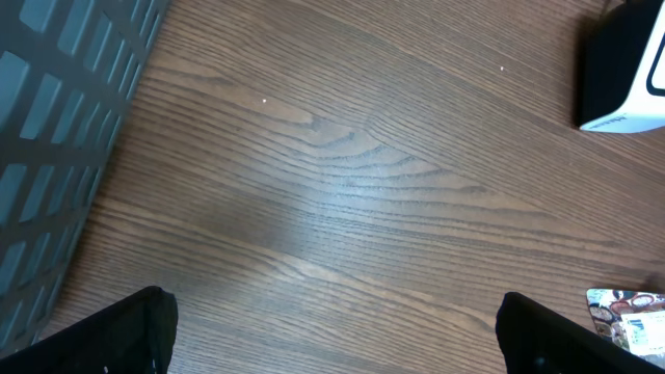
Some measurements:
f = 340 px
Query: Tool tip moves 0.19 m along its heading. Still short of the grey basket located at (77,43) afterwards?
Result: No
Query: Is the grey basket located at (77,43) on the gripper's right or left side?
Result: The answer is left.
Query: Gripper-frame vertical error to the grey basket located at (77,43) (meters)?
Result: Jog 0.065 m up.
